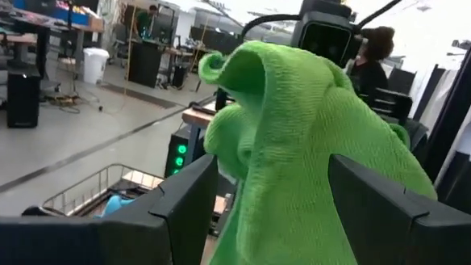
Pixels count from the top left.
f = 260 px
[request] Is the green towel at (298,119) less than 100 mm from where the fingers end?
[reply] yes
